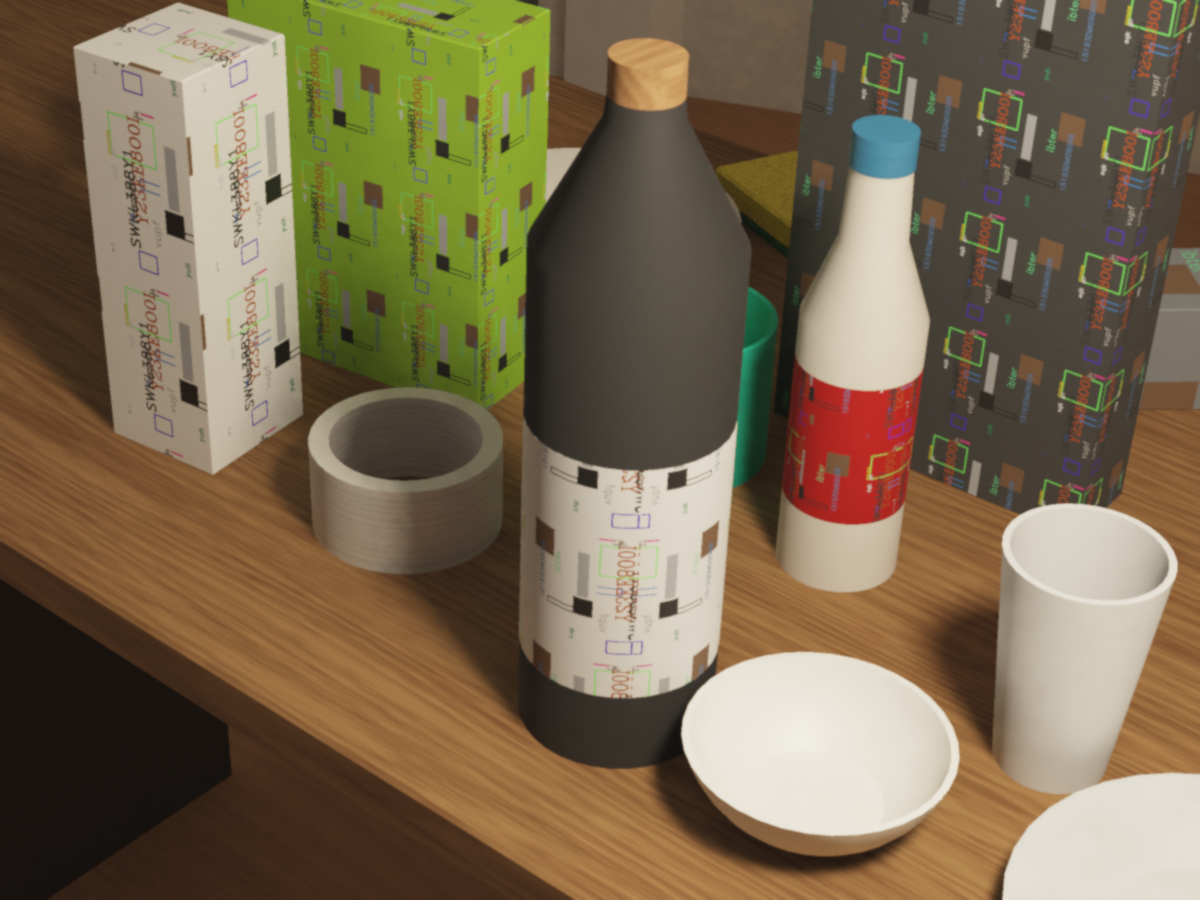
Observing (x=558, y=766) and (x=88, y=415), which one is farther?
(x=88, y=415)

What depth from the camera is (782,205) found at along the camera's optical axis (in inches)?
52.04

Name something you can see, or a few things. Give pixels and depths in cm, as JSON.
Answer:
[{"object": "box", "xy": [414, 182], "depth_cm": 109.1}, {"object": "bottle", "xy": [628, 425], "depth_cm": 81.5}]

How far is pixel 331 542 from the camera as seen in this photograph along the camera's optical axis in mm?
1032

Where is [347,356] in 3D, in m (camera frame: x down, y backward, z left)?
(-0.052, -1.177, 0.141)

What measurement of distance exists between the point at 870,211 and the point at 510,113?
0.23 m

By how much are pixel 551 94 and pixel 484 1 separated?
435 mm

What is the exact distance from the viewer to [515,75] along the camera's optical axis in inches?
41.99

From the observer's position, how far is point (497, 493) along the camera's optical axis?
104.0 centimetres

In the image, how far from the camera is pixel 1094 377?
1.02 m

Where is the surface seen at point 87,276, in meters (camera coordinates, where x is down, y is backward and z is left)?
(-0.104, -1.264, 0.308)

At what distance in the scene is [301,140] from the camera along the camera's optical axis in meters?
1.12

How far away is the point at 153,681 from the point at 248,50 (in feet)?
4.07

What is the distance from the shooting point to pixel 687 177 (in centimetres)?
78.6

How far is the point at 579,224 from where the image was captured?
790mm

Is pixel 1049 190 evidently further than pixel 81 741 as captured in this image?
No

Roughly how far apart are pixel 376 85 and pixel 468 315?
129mm
